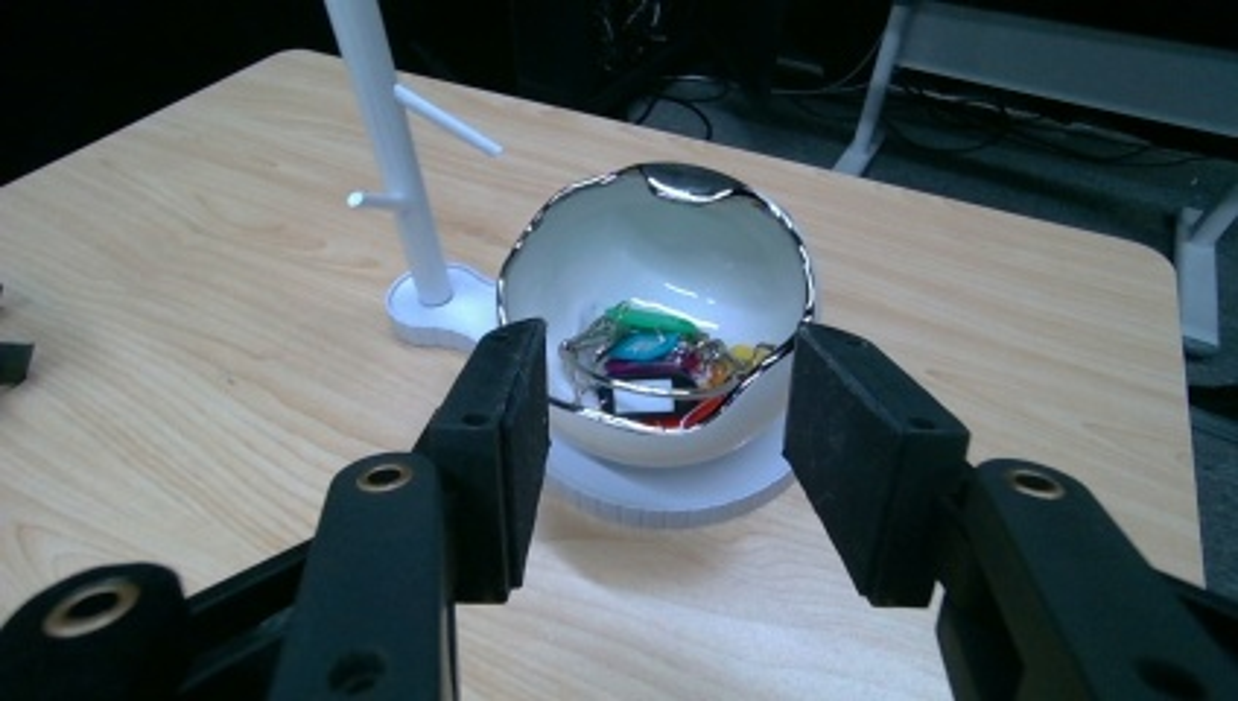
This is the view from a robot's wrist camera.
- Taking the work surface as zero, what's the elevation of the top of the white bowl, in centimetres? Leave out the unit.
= 11.7
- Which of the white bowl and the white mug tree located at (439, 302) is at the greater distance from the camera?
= white mug tree
